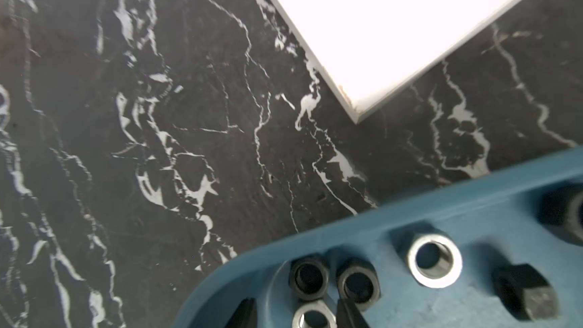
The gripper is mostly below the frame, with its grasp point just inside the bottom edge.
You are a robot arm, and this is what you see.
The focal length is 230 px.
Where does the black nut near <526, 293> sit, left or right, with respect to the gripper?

right

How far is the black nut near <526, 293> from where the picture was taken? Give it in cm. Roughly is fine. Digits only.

9

